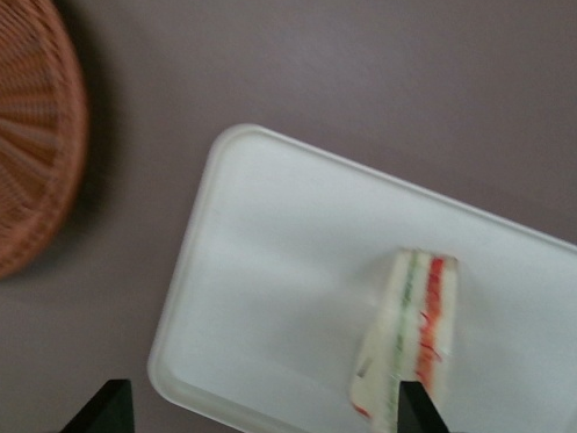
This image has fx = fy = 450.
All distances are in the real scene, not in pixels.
Q: Straight-line distance, the spot at (182, 319) to the spot at (541, 189)?
A: 320mm
Q: Tell me the distance from the viewpoint to the spot at (370, 118).
A: 355mm
Q: Estimate how far from the lens the spot at (565, 354) is.
A: 355mm
Q: Looking from the camera, how much further away is the spot at (186, 344) than the spot at (541, 189)?
A: 72mm
